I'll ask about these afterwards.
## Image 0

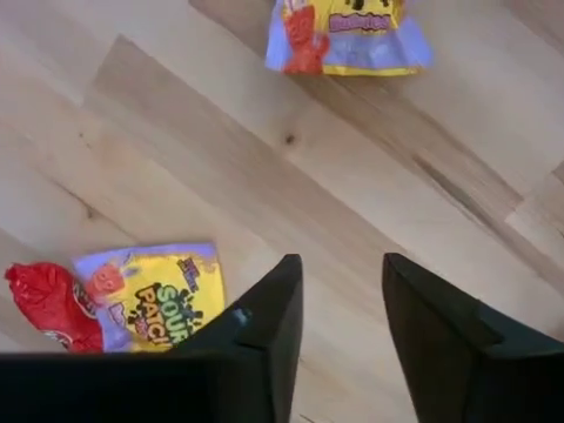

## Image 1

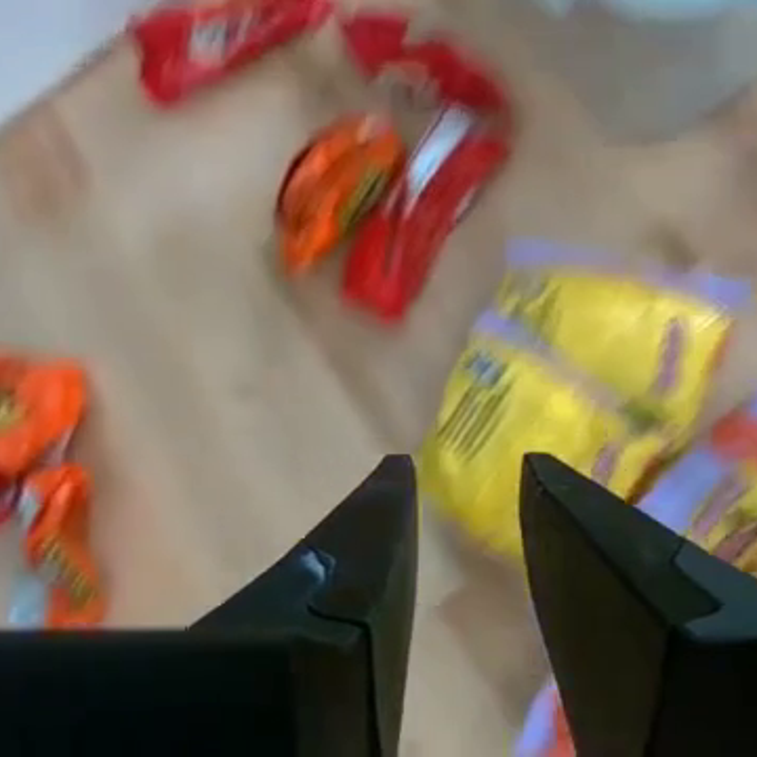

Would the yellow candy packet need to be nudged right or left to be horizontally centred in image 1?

left

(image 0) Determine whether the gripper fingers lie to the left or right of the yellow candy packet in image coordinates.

right

